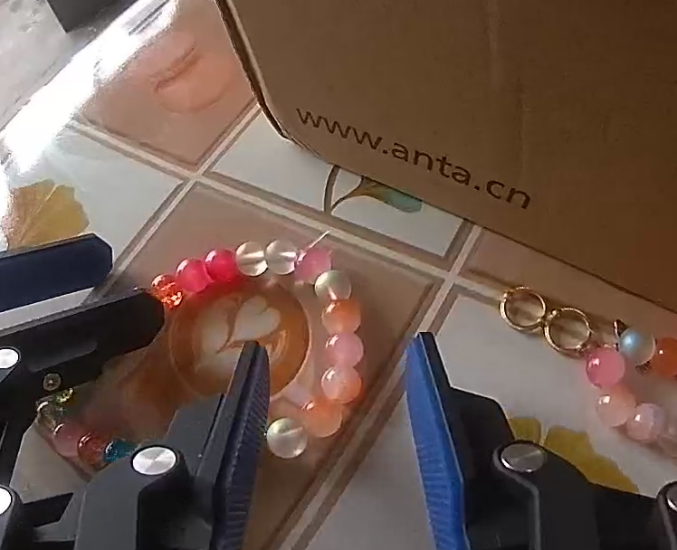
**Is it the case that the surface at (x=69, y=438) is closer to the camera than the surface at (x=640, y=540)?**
no

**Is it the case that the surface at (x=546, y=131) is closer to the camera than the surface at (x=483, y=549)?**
no

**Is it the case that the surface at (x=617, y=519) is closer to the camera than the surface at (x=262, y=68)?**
yes

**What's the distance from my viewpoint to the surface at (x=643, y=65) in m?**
0.085

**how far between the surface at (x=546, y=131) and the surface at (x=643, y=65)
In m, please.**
0.032

